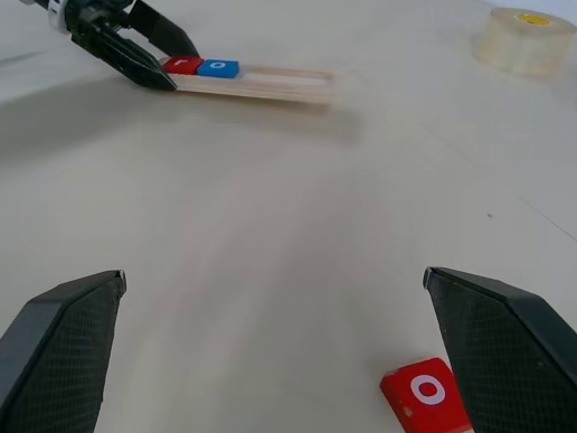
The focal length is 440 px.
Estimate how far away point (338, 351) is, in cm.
21.4
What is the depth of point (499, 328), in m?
0.074
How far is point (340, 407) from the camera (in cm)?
19.2
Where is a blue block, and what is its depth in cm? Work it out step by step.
Pixel: (211, 68)
Opposite edges: (198, 67), (238, 70)
Size in pixels = √((238 − 198)² + (70 − 67)²) = 40 px
True size ≈ 3.7 cm
Distance = focal length × true size ÷ size in pixels = 440 × 3.7 ÷ 40 = 40.7 cm
